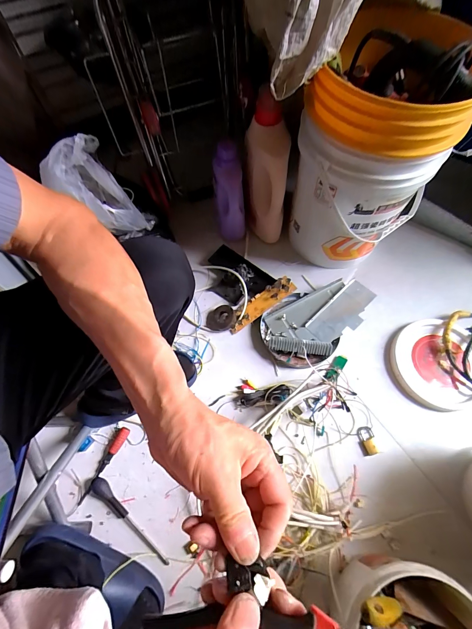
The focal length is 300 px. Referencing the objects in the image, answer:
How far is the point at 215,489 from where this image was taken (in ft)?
0.703

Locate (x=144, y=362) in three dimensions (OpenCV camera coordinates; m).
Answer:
(-0.080, 0.042, 0.263)

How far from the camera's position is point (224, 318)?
787mm

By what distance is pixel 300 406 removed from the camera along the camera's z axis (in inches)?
27.83

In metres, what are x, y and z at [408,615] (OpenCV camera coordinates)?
(0.260, 0.455, 0.452)

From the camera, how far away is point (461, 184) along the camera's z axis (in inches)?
39.12

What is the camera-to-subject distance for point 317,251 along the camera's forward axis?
834 mm

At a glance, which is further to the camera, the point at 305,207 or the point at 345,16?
the point at 305,207

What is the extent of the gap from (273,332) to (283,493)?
1.840 feet

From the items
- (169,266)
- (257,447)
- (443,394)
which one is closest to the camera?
(257,447)

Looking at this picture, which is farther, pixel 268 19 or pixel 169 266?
pixel 268 19

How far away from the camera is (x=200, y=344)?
78.0 centimetres

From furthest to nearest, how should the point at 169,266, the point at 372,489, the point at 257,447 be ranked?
the point at 372,489
the point at 169,266
the point at 257,447

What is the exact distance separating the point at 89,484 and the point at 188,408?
1.867ft

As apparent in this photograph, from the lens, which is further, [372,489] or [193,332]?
[193,332]

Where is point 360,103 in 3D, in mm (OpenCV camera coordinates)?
(189, -320, 454)

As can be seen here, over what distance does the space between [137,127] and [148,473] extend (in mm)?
817

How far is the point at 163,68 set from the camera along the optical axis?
0.711m

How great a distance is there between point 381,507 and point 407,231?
0.748 metres

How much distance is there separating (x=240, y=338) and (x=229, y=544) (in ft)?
1.897

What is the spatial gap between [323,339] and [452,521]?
17.37 inches

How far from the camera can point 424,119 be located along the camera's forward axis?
0.456 metres

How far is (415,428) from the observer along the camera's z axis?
68.8 centimetres
